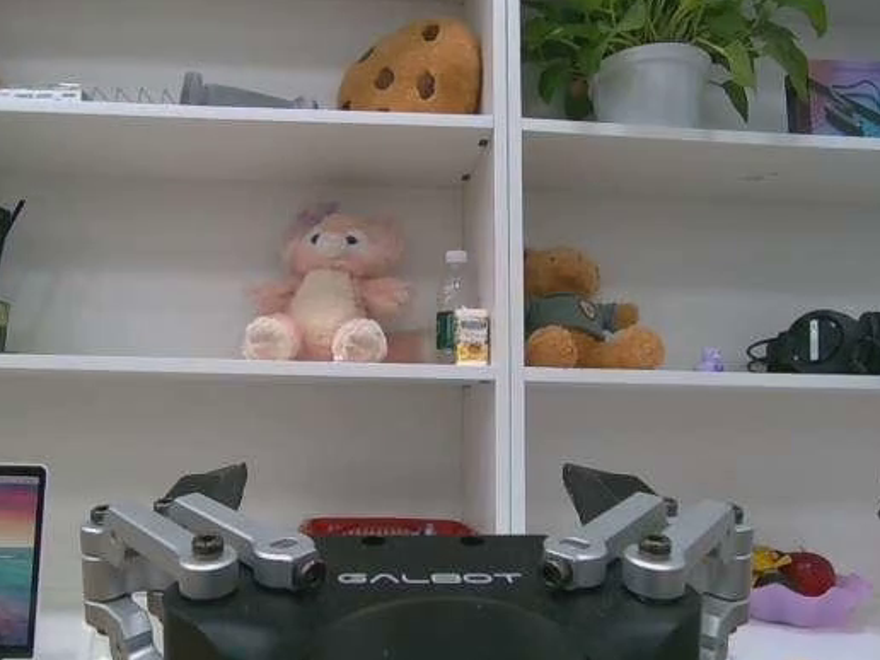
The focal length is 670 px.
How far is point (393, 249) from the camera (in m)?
1.04
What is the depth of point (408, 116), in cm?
90.5
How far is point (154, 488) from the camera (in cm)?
104.8
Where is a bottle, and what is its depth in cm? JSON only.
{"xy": [456, 292], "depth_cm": 97.5}
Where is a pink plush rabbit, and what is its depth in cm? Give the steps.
Position in the image: (319, 314)
Edges: (285, 280), (399, 310)
Span in pixels = sqrt((399 - 285)^2 + (310 - 280)^2) = 118 px
Physical span: about 18.1 cm
Depth = focal length * physical span / span in pixels = 670 * 18.1 / 118 = 102.8 cm
